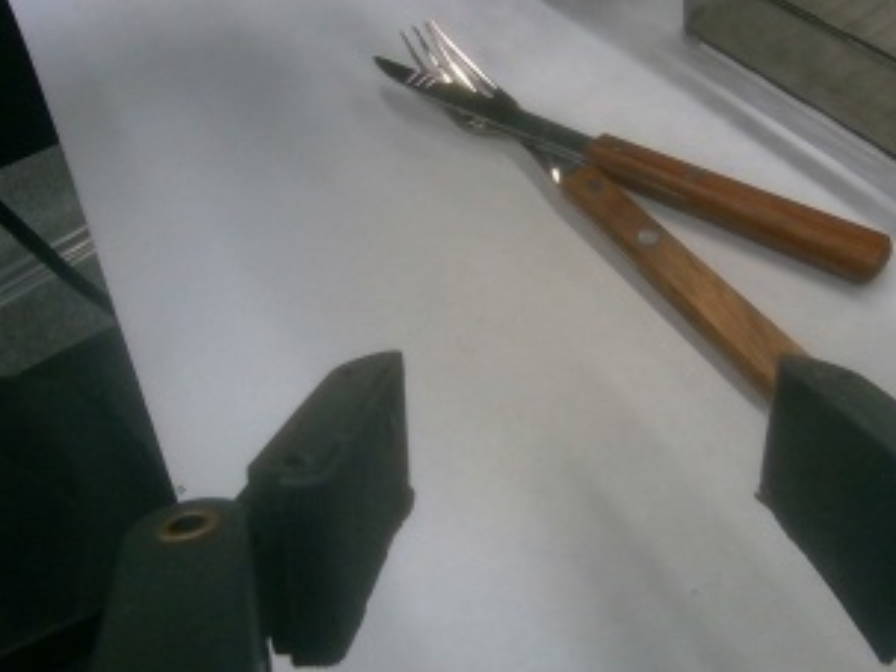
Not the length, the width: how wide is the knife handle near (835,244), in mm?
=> 14
